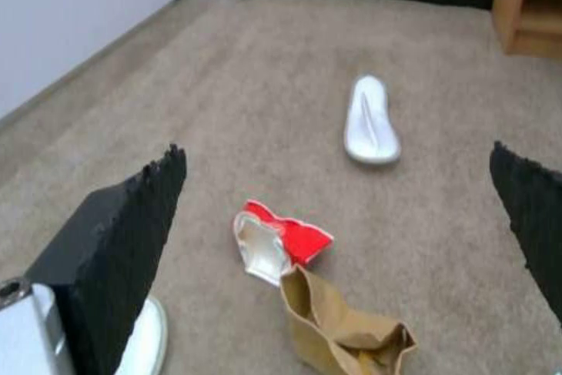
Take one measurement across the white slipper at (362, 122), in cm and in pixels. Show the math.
Physical size ≈ 9.6 cm
Edge pixels: (346, 127), (388, 116)
Size in pixels = √((388 − 346)² + (127 − 116)²) = 43 px
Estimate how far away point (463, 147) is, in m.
0.78
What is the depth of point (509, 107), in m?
0.89
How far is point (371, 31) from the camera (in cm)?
120.4
